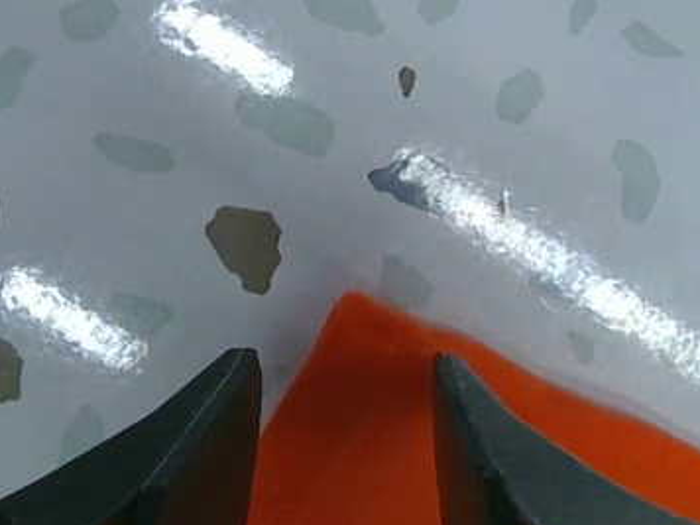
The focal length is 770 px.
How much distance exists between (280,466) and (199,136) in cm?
7.3

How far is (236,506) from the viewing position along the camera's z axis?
0.402 ft

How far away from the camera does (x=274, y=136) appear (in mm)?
160

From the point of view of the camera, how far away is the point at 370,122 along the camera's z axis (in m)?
0.161

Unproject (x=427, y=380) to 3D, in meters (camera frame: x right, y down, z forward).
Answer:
(0.017, 0.026, 0.168)

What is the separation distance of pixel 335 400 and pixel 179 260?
0.147 feet

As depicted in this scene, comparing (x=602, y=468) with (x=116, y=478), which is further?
(x=602, y=468)

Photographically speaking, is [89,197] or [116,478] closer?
[116,478]

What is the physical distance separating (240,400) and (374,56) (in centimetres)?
7.6

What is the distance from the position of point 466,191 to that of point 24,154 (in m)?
0.092

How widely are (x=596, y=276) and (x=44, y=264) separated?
0.389ft

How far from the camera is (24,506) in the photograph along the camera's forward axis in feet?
0.258

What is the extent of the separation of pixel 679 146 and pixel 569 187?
1.02 inches

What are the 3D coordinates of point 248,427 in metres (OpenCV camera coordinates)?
(-0.017, 0.028, 0.132)

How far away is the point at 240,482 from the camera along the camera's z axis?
0.126 metres

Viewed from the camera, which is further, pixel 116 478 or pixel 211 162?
pixel 211 162

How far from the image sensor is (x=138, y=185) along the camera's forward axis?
16.1 cm

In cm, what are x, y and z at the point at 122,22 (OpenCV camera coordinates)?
(-4.6, -4.9, 15.6)

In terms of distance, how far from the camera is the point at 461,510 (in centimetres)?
9.7

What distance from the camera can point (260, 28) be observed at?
15.7 cm

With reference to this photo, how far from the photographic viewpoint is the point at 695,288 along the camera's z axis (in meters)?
0.168
